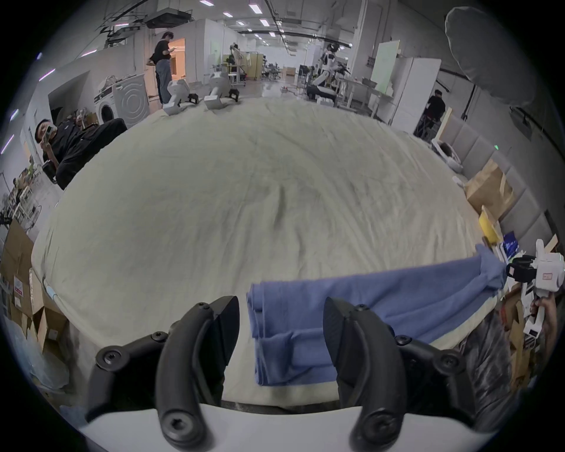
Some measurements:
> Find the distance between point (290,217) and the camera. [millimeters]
Roughly 238 millimeters from the viewpoint.
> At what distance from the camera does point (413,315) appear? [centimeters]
Looks like 14.4 centimeters.
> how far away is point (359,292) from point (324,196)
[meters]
Roughly 0.169 meters.
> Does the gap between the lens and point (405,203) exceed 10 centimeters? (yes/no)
Yes.
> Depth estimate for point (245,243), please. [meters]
0.204 meters.
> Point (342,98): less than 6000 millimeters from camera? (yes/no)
Yes.
